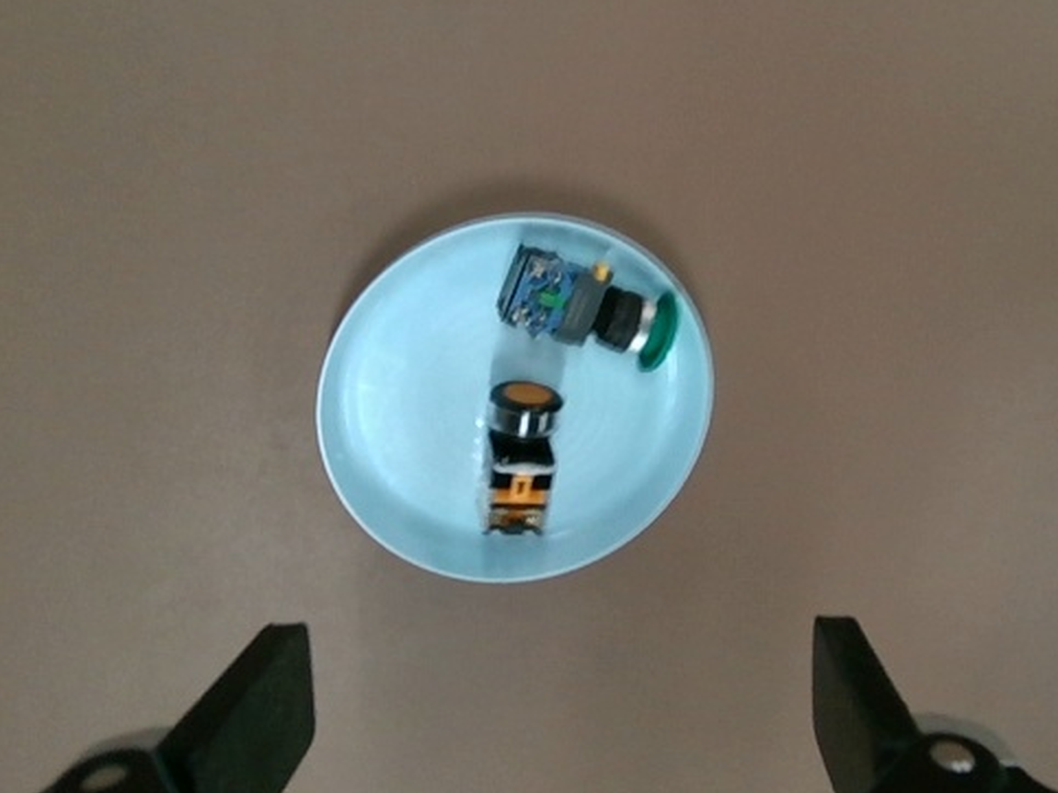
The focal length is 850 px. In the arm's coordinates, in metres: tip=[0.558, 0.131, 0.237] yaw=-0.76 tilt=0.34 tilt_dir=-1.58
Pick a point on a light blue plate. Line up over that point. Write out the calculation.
Light blue plate: pixel (421, 349)
Where the gripper would land: (470, 285)
Offset right in the picture ≈ -0.025 m
Offset up in the picture ≈ -0.029 m
Picture right, in the arm's axes = (cos(yaw), sin(yaw)) = (cos(-0.76), sin(-0.76)) = (0.725, -0.689)
Picture up, in the arm's axes = (-sin(yaw), cos(yaw)) = (0.689, 0.725)
Move = offset right × picture right + offset up × picture up = -0.025 × (0.725, -0.689) + (-0.029) × (0.689, 0.725) = (-0.038, -0.004) m
New position = tip + move = (0.558, 0.131) + (-0.038, -0.004) = (0.520, 0.127) m
Length of the move = √((-0.038)² + (-0.004)²) = 0.038 m
Lined up before moving (within 0.02 m)? 0.038 ≥ 0.02, so no
